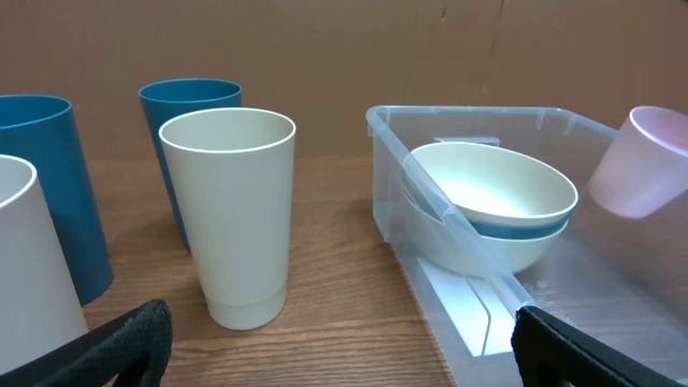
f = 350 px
Question: Keeping the gripper still, would the container at (605,281) need to go left to be in line with it? Answer yes or no.
Answer: yes

Question: Toward the white bowl at (505,188) in the image: is the container at (605,281) moved up or down?
Answer: up

Question: Judging by the photo, are the gripper fingertips left of the blue cup at (39,138) or right of it?
Answer: right

Question: To get to the white bowl at (505,188) in this view, which way must the blue cup at (39,138) slide, left or right?
Answer: right

Question: Moving the gripper 400 millimetres ahead, are its fingertips left short of the container at (605,281)? Answer yes or no.
Answer: no

Question: Does moving the gripper forward 120 millimetres result in the fingertips passing the blue cup at (39,138)? Answer yes or no.
Answer: no

Question: The blue cup at (39,138) is the goal: which vertical direction on screen gets the container at (605,281) there?
Answer: up

